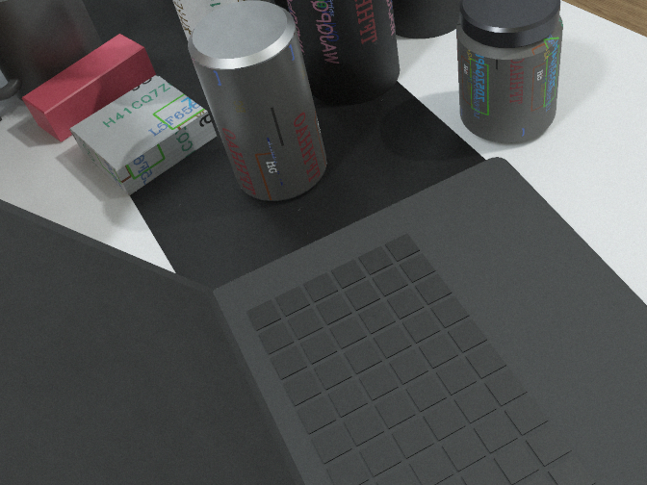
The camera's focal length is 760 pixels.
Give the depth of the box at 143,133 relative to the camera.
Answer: The depth is 22.2 inches.
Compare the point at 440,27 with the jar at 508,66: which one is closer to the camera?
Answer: Closer: the jar at 508,66
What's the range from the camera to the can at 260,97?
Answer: 18.1 inches from the camera.
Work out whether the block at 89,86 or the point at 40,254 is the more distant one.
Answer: The more distant is the block at 89,86.
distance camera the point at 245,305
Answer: Close to 18.4 inches.
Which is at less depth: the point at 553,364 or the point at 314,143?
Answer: The point at 553,364 is nearer.
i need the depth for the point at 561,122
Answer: It's 21.1 inches away.
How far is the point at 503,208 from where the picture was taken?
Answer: The depth is 18.9 inches.
